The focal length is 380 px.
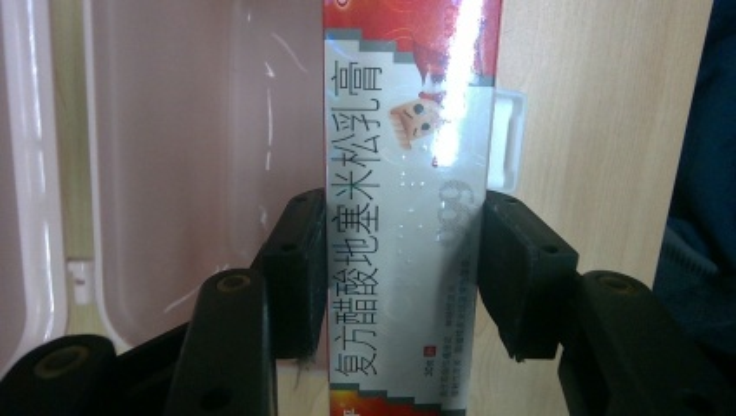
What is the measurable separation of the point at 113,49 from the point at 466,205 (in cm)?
16.9

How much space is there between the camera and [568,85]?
0.264 meters

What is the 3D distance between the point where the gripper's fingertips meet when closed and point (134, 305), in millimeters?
144

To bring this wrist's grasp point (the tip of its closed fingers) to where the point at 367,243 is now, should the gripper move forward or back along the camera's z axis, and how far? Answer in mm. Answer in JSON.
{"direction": "back", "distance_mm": 21}

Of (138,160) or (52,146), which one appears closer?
(52,146)

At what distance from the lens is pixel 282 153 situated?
11.04 inches

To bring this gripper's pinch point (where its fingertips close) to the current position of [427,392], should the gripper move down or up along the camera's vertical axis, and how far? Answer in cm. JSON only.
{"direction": "down", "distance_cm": 4.2}

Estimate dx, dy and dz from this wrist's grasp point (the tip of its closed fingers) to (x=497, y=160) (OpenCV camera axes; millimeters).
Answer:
(49, -29, 57)

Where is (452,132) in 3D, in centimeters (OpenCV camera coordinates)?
(2.0, -1.8, 8.8)

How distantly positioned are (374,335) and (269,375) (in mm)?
46

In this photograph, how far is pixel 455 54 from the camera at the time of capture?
8.4cm

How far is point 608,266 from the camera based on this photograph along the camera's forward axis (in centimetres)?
28.6

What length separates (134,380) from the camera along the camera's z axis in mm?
65

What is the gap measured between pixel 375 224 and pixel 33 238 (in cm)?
15.0

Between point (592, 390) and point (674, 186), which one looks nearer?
point (592, 390)

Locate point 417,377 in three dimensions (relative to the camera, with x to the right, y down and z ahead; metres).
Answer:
(0.013, 0.044, 0.099)

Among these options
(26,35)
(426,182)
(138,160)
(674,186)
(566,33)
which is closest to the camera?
(426,182)

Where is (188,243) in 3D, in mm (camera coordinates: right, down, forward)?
(-116, 23, 243)

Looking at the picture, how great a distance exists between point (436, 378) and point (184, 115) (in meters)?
0.207

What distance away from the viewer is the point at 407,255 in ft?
0.304

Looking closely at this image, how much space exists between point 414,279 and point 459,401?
0.122 feet

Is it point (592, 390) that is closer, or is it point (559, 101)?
point (592, 390)

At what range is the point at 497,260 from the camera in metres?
0.086

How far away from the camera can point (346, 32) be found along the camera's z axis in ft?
0.273

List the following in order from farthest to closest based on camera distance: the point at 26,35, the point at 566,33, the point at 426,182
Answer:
the point at 566,33, the point at 26,35, the point at 426,182

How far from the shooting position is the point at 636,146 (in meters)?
0.270

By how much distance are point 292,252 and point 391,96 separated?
0.042m
